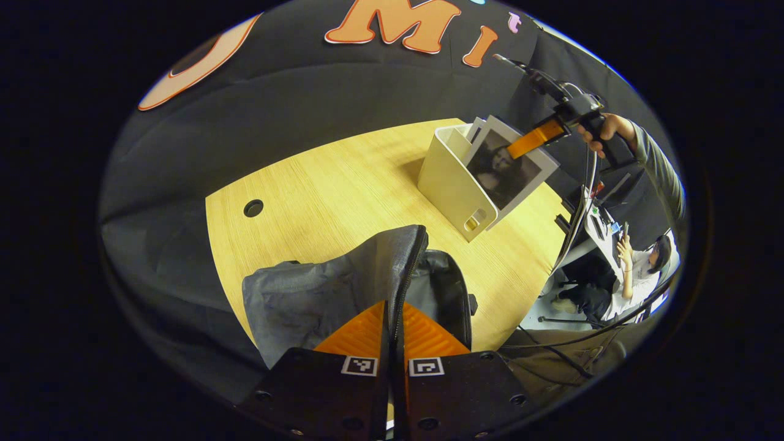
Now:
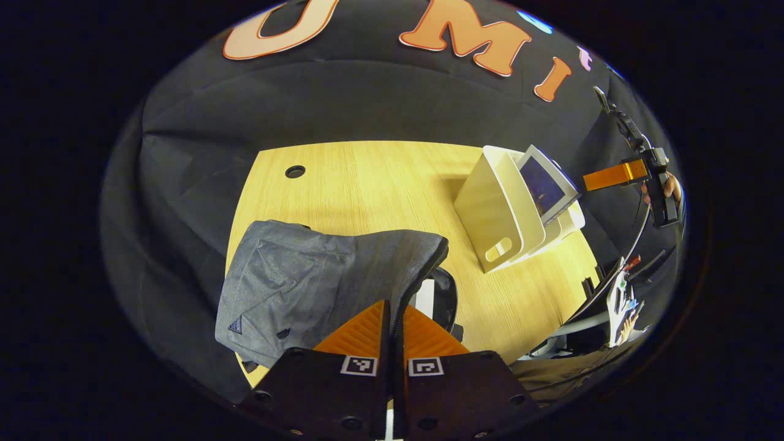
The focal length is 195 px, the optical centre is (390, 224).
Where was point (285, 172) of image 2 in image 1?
[243, 211]
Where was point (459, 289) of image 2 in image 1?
[457, 262]
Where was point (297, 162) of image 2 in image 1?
[250, 196]
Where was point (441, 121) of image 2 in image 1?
[376, 110]
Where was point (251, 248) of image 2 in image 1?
[259, 304]
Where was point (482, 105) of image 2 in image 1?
[413, 83]
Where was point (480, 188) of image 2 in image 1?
[439, 167]
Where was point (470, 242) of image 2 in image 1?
[446, 219]
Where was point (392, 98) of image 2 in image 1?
[323, 100]
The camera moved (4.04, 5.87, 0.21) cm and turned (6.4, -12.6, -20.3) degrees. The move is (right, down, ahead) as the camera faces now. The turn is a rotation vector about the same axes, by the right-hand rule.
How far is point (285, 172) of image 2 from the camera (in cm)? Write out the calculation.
Same point in image 1: (243, 211)
Lens distortion: too large to triangulate
Depth by eye ≈ 46.6 cm
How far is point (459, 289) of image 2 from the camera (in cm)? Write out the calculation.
Same point in image 1: (457, 262)
Lens distortion: too large to triangulate
Depth by eye ≈ 35.9 cm
